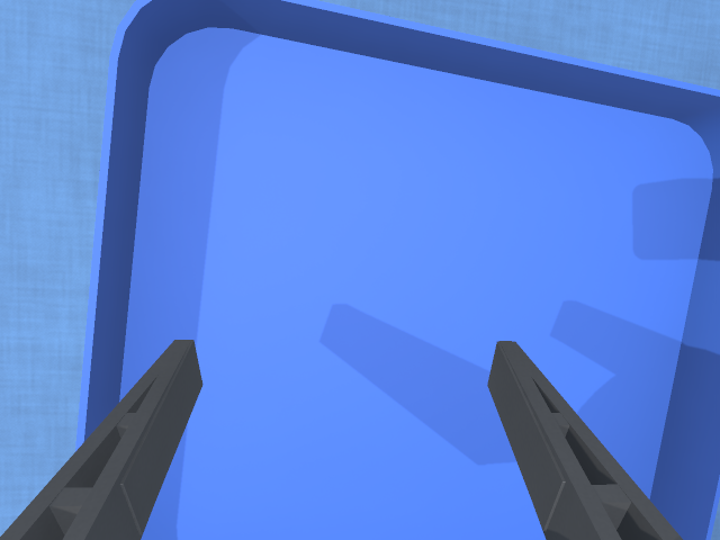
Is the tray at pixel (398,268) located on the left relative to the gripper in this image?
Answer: No.
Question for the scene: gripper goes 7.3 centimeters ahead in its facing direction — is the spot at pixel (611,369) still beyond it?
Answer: No.
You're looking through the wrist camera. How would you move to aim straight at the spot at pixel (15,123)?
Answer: 11.2 centimeters left; 5.1 centimeters up.
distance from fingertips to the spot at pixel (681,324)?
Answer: 16.3 centimeters.
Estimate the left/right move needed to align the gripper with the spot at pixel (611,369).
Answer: 11.4 centimeters right.
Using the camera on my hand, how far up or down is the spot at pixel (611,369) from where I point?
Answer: 5.0 centimeters down.
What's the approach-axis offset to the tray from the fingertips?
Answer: 5.8 centimeters.
